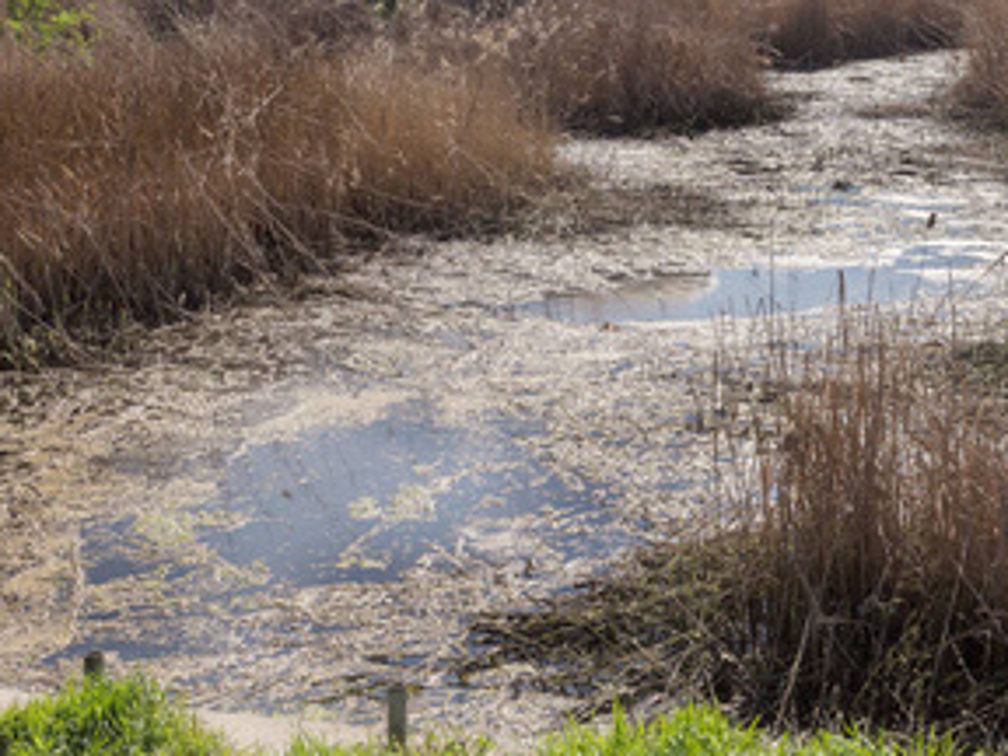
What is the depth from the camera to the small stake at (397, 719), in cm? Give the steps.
Edge pixels: (397, 680), (397, 749)
Actual size across the line of sight ~ 16.7 cm
Size in pixels = 749 - 680 = 69 px
Focal length ~ 1530 px
Depth = focal length * actual size / size in pixels = 1530 * 16.7 / 69 = 370.3 cm
